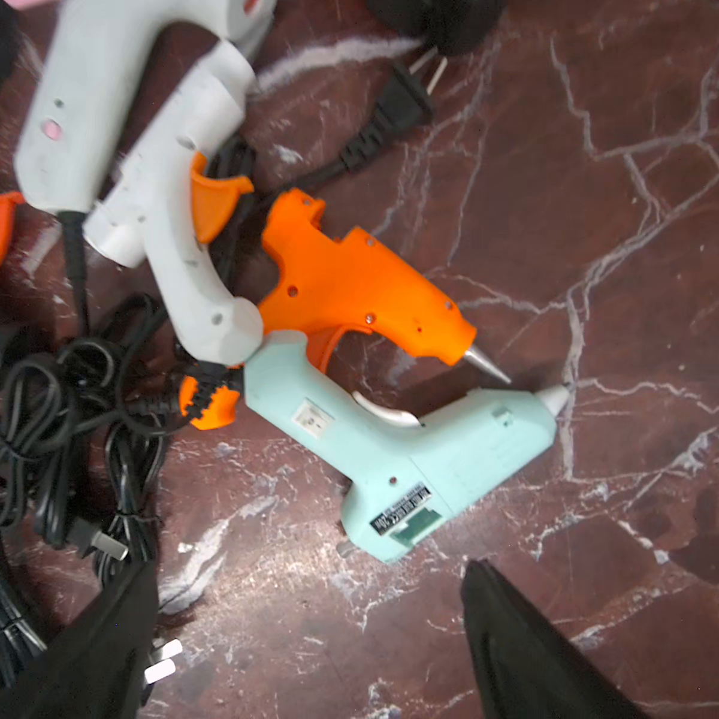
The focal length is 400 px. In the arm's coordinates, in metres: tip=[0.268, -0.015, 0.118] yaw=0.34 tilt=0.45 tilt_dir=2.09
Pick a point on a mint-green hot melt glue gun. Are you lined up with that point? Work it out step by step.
Mint-green hot melt glue gun: at (426, 465)
Where the gripper would land: (327, 457)
Offset right in the picture ≈ 0.043 m
Offset up in the picture ≈ 0.006 m
Picture right, in the arm's axes = (cos(yaw), sin(yaw)) = (cos(0.34), sin(0.34)) = (0.943, 0.333)
Picture up, in the arm's axes = (-sin(yaw), cos(yaw)) = (-0.333, 0.943)
Move = offset right × picture right + offset up × picture up = 0.043 × (0.943, 0.333) + 0.006 × (-0.333, 0.943) = (0.039, 0.020) m
Target = tip + move = (0.268, -0.015) + (0.039, 0.020) = (0.307, 0.005) m
Distance to move = √(0.039² + 0.020²) = 0.044 m
Lined up (within 0.02 m)? 0.044 ≥ 0.02, so no
